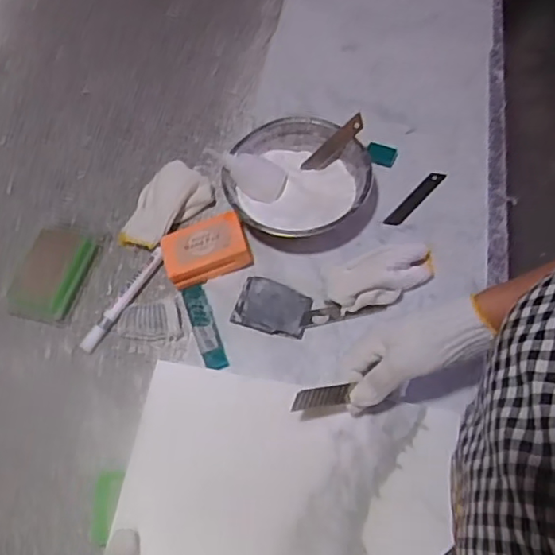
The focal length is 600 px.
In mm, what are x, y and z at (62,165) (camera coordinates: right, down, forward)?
(-278, -145, 771)

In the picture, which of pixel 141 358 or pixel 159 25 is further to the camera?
pixel 159 25

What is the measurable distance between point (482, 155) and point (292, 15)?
36.3 centimetres

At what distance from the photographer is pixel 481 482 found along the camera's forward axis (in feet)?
1.061

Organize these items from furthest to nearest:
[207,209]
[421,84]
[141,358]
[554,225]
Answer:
[554,225] → [421,84] → [207,209] → [141,358]

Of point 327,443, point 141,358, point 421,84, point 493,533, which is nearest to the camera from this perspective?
point 493,533

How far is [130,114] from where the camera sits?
0.809 meters

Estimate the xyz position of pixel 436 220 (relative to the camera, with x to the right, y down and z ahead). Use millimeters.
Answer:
(183, -65, 686)

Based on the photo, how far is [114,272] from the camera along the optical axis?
693mm

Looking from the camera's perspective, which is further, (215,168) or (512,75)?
(512,75)

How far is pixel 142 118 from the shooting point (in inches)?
31.55

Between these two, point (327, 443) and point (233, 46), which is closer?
point (327, 443)

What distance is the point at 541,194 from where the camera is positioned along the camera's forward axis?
5.370 feet

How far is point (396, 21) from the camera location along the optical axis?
2.837 feet

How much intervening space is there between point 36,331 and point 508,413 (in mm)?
522

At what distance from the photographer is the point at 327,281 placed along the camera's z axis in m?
0.636

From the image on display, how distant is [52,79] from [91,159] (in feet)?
0.565

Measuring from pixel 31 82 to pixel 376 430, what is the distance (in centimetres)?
69.1

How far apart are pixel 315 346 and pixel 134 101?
0.439m

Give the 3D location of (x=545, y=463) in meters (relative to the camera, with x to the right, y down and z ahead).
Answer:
(0.124, 0.086, 0.276)

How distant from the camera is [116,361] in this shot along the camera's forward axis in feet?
2.071

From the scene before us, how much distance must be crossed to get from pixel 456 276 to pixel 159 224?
13.51 inches

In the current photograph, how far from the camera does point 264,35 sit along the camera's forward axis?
0.874 m
